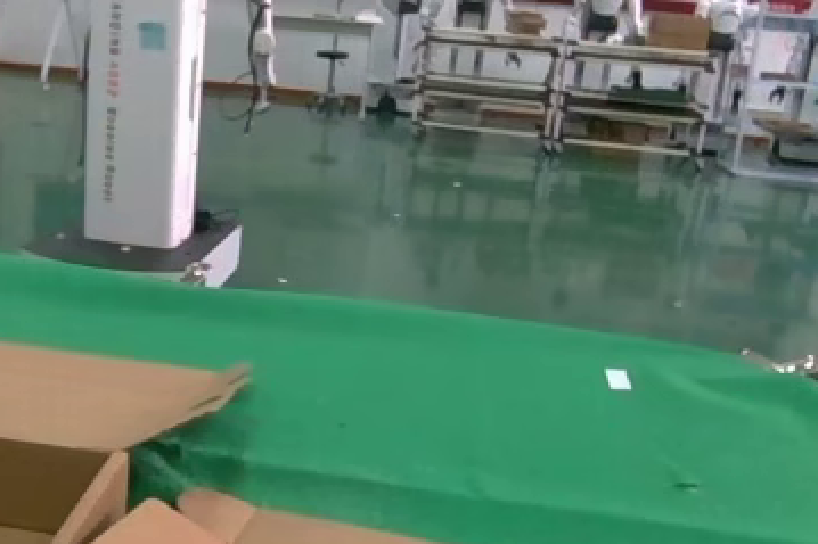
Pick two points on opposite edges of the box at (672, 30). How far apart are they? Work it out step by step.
Actual span ≈ 38.6 cm
Endpoints: (651, 29), (708, 33)
Span in the image = √((708 − 651)² + (33 − 29)²) = 57 px
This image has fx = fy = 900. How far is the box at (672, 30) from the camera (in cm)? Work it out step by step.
Depth = focal length × actual span / span in the image = 900 × 38.6 / 57 = 609.5 cm
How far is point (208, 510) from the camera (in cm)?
47.1
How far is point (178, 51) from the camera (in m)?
2.481
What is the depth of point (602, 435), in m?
0.598
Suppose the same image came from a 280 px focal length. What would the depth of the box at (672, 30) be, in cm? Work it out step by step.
Depth = focal length × actual span / span in the image = 280 × 38.6 / 57 = 189.6 cm
